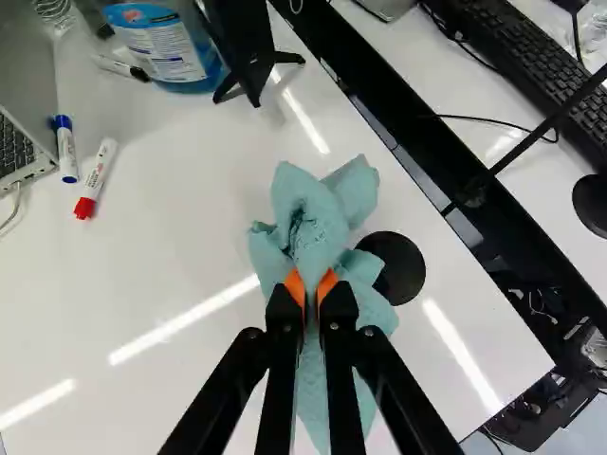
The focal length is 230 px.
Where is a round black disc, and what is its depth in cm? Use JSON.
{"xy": [397, 266], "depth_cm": 27.3}
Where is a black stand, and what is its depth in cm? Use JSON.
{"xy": [249, 46], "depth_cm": 23.8}
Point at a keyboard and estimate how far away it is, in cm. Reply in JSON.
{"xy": [530, 66], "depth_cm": 30.0}
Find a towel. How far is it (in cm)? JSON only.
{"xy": [319, 232], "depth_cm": 15.3}
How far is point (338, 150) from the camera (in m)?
0.32
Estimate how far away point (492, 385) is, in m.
0.24
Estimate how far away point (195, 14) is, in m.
0.28
